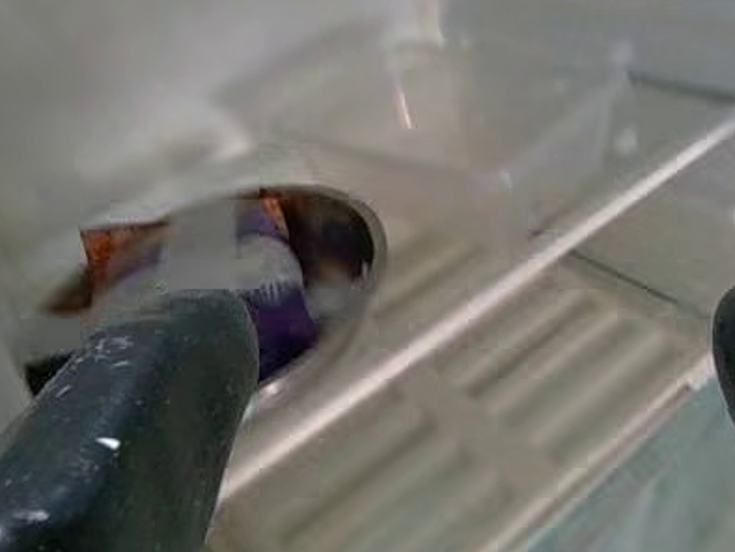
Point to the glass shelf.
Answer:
(476,194)

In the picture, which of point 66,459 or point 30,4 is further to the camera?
point 30,4

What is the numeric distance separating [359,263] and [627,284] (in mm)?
271

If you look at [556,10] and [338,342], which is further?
[556,10]

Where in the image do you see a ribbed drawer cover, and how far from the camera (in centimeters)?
[457,439], 45.6 centimeters

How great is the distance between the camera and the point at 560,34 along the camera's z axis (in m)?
0.466

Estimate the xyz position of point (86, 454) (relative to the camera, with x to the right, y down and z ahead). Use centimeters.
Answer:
(-2.3, 1.5, 6.4)

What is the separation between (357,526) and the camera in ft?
1.410

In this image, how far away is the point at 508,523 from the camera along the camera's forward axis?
407 millimetres

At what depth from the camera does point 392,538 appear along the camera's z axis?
41.8 centimetres

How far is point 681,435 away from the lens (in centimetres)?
47.2

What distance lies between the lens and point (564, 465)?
425mm

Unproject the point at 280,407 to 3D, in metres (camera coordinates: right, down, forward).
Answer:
(-0.032, 0.050, 0.291)

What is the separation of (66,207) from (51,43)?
0.306 feet

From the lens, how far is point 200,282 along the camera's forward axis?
13.05 inches

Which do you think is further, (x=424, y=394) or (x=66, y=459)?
(x=424, y=394)

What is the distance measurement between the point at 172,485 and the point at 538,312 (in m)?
0.467

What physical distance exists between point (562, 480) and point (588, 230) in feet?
0.501

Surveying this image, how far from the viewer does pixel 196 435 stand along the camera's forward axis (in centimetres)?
8.4
